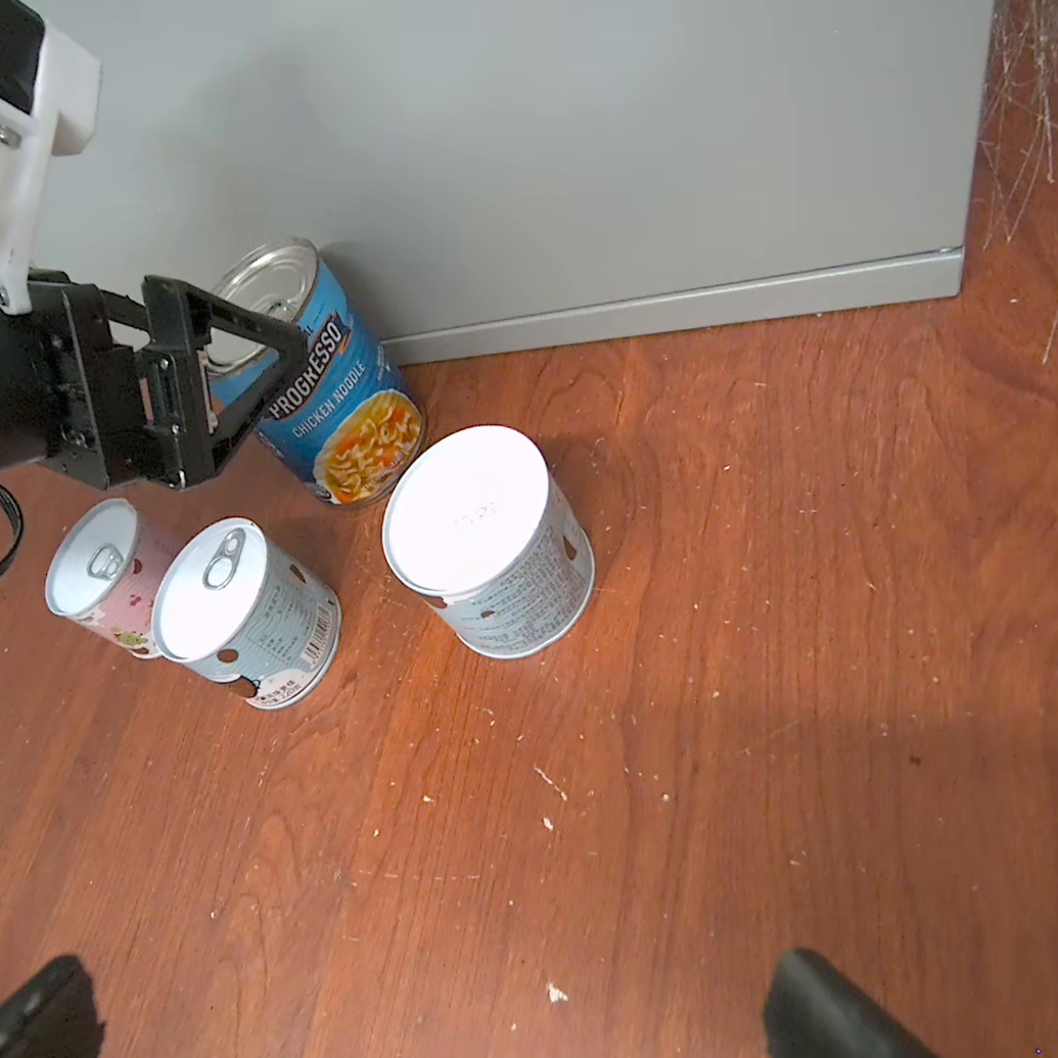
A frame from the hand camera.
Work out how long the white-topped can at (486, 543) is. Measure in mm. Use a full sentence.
The object referred to as the white-topped can at (486, 543) is roughly 96mm long.
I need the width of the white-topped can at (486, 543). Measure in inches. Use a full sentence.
The real-world width of the white-topped can at (486, 543) is close to 2.6in.
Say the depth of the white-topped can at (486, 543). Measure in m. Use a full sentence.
The distance from the camera to the white-topped can at (486, 543) is 0.272m.
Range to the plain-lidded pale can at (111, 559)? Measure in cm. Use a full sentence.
Measured from the camera, the plain-lidded pale can at (111, 559) is 40.3cm away.
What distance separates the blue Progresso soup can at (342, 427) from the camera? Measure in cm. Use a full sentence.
The blue Progresso soup can at (342, 427) lies at roughly 35.9cm from the camera.
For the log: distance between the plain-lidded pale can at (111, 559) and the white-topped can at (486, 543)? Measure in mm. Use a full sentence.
The 3D distance between the plain-lidded pale can at (111, 559) and the white-topped can at (486, 543) comes to 245mm.
